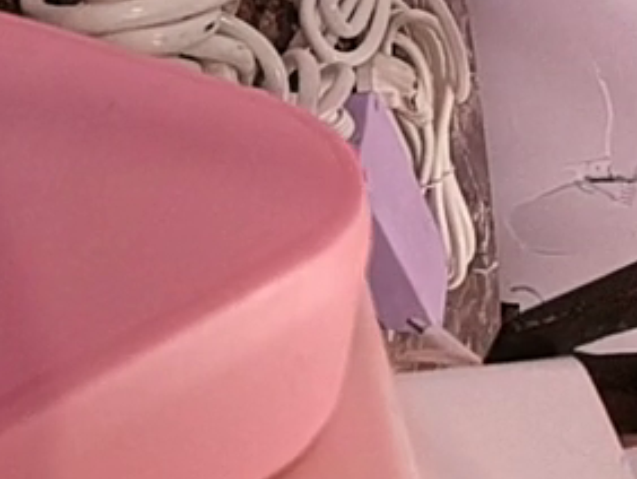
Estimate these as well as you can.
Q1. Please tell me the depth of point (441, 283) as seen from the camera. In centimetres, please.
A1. 42.5

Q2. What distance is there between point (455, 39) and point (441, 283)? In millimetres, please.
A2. 133

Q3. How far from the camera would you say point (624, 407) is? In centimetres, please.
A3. 15.1

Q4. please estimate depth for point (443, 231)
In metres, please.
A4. 0.441

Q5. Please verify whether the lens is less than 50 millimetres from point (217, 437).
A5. nope

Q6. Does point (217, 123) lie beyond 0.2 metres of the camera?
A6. nope

